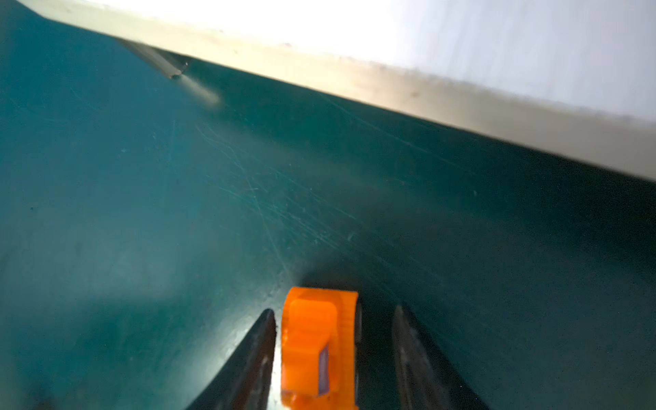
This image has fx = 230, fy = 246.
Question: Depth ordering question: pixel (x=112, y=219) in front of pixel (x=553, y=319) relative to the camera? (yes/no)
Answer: no

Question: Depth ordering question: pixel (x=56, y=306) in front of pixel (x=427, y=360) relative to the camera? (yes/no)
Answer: no

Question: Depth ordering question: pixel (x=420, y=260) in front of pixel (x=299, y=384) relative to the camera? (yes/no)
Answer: no

